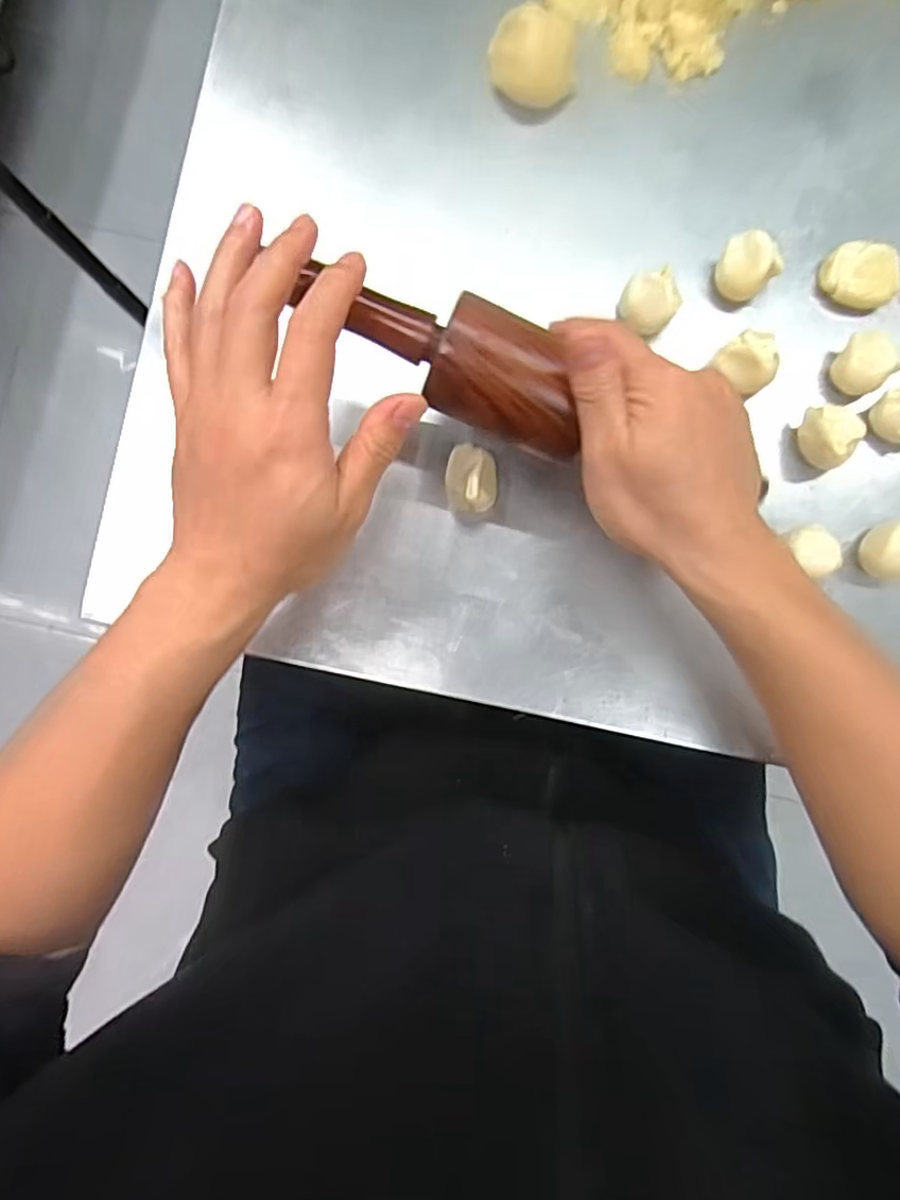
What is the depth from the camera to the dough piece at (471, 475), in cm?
38.3
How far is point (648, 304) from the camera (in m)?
0.372
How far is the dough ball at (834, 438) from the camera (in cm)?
38.4
